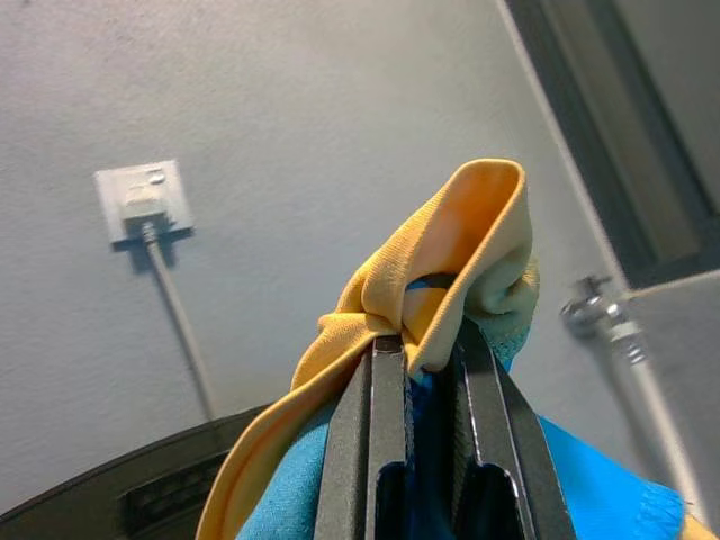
1. The surface at x=276, y=159 vs the surface at x=297, y=502: is the first one nearer the camera? Write 1 for yes and 0 for no.
0
2. depth of the surface at x=483, y=396
Round it. Write numbers in words.
Eight centimetres
3. Ranking the surface at x=326, y=155 and the surface at x=77, y=272 by distance from the camera, which comes out farther?
The surface at x=326, y=155
4. the depth at the surface at x=64, y=260? Round it. Write numbers in words.
Forty-five centimetres
5. How far back from the lens is the surface at x=479, y=195? Round it. Write numbers in words.
Nine centimetres
6. How far does the surface at x=77, y=272 sit from the surface at x=326, y=155? Round it. Write numbers in words.
Thirty-one centimetres
7. how far away is the surface at x=276, y=159 from the surface at x=64, y=260
Round it. Write numbers in words.
Twenty-five centimetres
